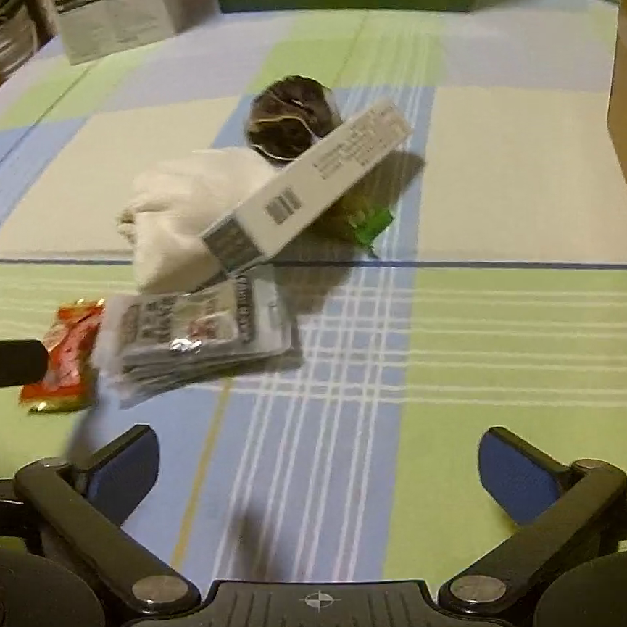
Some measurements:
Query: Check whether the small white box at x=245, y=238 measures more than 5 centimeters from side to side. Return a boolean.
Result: False
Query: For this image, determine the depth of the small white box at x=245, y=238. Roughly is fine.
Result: 22 centimeters
